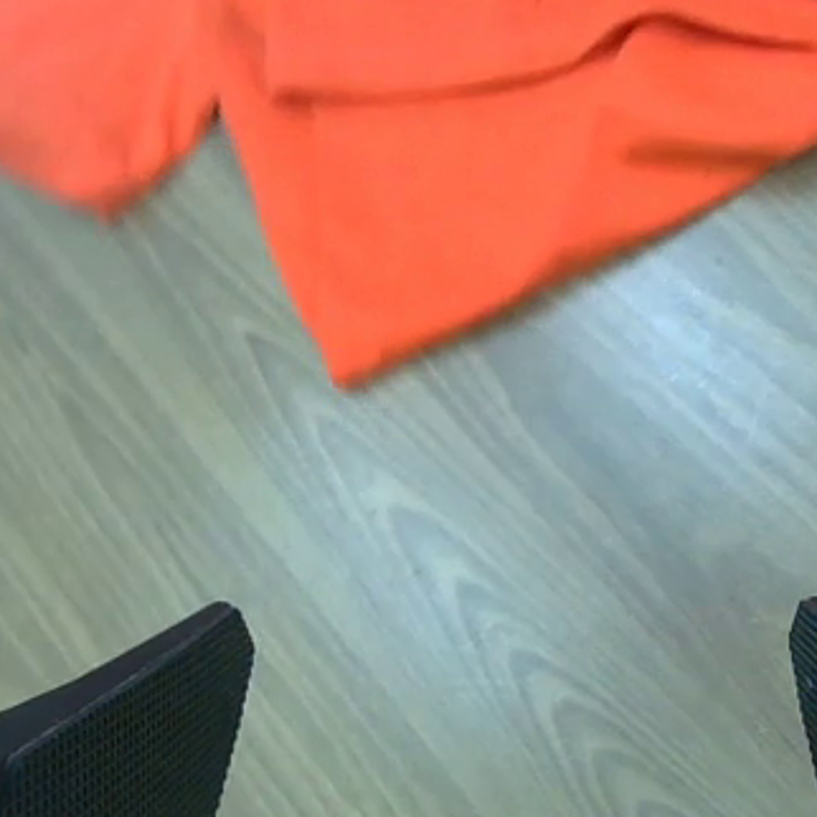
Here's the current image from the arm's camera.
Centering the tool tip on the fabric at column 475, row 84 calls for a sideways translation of 2.0 centimetres to the left.
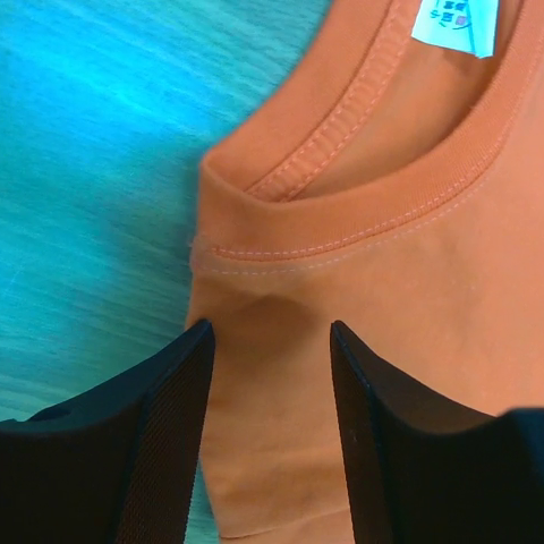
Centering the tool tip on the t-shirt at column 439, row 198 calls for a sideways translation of 6.2 centimetres to the right.
